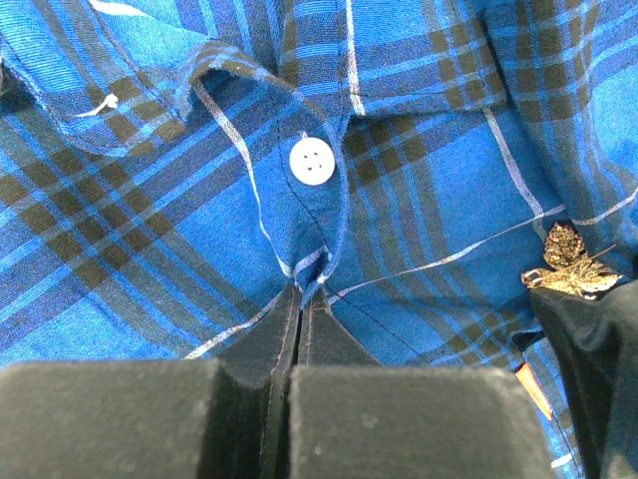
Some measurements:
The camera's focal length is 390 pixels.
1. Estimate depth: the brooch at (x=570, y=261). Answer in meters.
0.160
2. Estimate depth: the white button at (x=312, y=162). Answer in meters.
0.114
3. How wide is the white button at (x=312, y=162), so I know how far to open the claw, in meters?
0.014
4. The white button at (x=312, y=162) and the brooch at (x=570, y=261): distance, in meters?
0.119
